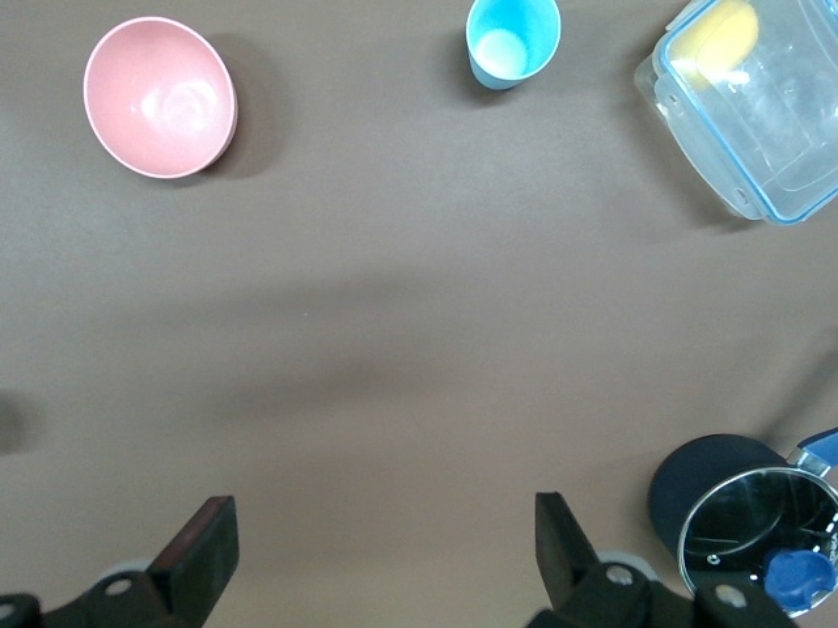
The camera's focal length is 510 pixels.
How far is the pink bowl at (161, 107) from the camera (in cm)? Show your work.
Physical size ~ 13.4 cm
Opposite edges: (93, 130), (223, 65)
Size in the image = sqrt((223 - 93)**2 + (130 - 65)**2) = 145 px
Distance from the camera = focal length * physical size / size in the image = 510 * 13.4 / 145 = 47.1 cm
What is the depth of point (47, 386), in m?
0.568
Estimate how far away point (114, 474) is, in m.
0.589
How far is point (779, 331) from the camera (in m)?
0.539
